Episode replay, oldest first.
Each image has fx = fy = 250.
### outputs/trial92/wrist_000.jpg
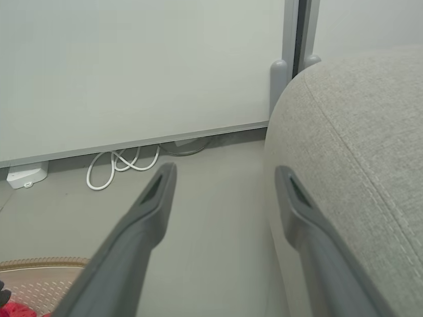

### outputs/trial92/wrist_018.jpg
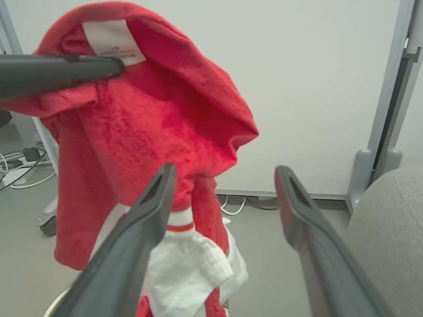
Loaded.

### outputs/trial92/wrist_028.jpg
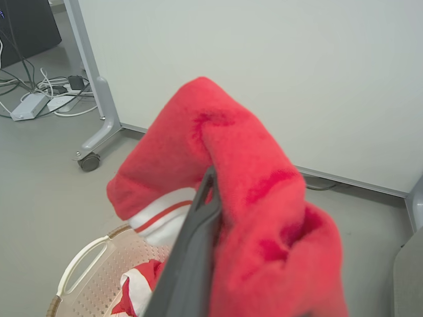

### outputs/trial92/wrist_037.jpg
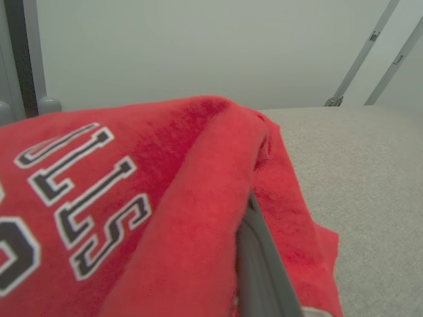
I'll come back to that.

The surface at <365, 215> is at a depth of 24.5 cm.
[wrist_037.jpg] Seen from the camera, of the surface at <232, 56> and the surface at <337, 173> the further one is the surface at <232, 56>.
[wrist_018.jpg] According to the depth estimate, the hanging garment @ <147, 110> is 14.5 cm from the camera.
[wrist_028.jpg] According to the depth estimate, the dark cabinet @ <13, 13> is 142.4 cm from the camera.
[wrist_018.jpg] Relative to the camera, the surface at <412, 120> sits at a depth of 59.4 cm.
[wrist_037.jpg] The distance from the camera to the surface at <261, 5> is 58.8 cm.
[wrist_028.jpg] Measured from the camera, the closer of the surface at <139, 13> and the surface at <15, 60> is the surface at <139, 13>.
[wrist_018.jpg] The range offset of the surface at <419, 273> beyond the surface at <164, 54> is 12.6 cm.
